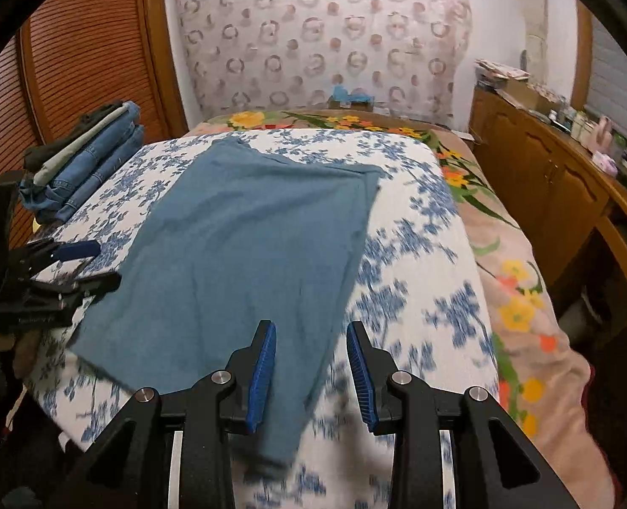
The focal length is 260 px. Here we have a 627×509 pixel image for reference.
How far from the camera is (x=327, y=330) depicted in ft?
0.51

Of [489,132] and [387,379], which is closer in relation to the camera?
[387,379]

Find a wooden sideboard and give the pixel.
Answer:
(545, 172)

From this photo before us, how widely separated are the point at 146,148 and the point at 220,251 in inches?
15.86

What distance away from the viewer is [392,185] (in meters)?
0.27

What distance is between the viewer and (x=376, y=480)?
9.3 centimetres

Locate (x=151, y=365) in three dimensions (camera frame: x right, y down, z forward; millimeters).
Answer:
(-105, 71, 137)

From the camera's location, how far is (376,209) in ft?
0.78

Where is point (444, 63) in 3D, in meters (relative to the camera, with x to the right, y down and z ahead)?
(0.954, -1.421, 1.381)

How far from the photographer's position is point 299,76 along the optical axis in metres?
1.72

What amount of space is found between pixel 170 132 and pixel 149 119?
0.664 ft

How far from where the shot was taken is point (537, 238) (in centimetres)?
96.0

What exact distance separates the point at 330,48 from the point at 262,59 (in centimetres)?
53.6

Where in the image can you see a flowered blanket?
(515, 270)

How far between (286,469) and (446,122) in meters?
2.25

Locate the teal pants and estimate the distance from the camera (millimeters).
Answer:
[250, 244], 208 millimeters

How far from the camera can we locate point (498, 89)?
3.867 ft

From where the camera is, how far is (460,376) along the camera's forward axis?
0.421 ft

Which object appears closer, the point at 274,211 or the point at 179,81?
the point at 274,211
